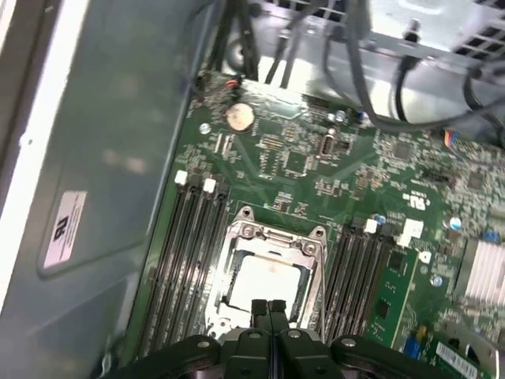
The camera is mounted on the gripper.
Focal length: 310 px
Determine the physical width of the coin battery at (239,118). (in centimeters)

Around 2.0 cm.

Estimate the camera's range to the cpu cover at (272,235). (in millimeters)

Around 226 mm.

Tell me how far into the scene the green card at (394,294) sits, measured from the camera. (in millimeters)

Around 205 mm.

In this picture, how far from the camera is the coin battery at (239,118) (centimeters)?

Around 22.7 cm.

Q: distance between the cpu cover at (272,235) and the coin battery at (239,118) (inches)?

Around 3.5 in.

